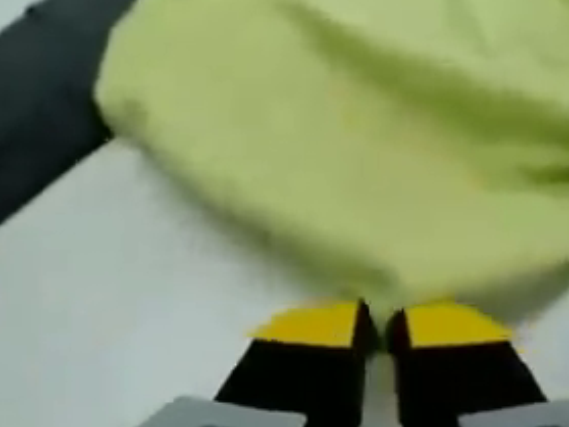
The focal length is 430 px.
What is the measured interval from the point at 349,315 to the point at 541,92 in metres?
0.119

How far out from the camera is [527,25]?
0.200 meters

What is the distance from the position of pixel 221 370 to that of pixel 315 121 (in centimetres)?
10.6

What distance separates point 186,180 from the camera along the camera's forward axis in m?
0.172

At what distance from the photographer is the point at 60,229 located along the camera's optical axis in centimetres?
17.1

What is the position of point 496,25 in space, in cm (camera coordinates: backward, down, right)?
(-20.1, -10.1, 11.5)

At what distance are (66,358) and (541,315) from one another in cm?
18.0

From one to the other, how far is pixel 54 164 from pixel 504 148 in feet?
0.662

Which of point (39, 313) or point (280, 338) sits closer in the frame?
point (280, 338)

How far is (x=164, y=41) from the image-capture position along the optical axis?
210 mm

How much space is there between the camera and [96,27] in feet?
0.741

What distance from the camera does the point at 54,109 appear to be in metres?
0.198

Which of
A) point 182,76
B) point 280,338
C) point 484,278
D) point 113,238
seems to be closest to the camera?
point 280,338

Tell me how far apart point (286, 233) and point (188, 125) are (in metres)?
0.062

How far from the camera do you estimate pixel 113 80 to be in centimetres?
19.7

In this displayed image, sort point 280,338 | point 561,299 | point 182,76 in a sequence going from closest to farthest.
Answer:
point 280,338 < point 561,299 < point 182,76

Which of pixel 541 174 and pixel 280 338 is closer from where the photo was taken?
pixel 280 338

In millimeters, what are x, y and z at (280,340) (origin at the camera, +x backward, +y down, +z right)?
(-97, 29, -2)

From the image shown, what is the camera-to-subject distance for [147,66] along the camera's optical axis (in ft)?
0.657

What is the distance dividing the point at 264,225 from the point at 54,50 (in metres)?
0.173

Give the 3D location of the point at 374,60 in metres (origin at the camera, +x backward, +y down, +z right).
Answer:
(-0.181, -0.067, 0.039)

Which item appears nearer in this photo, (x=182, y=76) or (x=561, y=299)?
(x=561, y=299)

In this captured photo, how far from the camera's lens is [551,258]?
0.128 m
